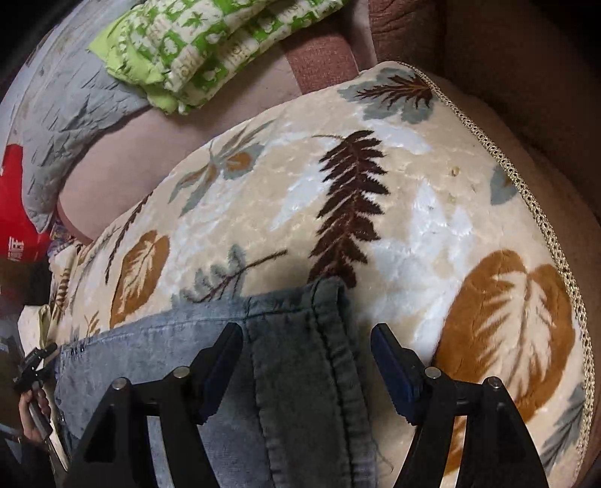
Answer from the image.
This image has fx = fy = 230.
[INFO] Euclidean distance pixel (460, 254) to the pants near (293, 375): 12.7 centimeters
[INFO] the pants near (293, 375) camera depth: 12.5 centimeters
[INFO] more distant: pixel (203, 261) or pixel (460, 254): Pixel (203, 261)
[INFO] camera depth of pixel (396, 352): 8.6 centimeters
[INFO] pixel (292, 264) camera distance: 16.4 centimeters
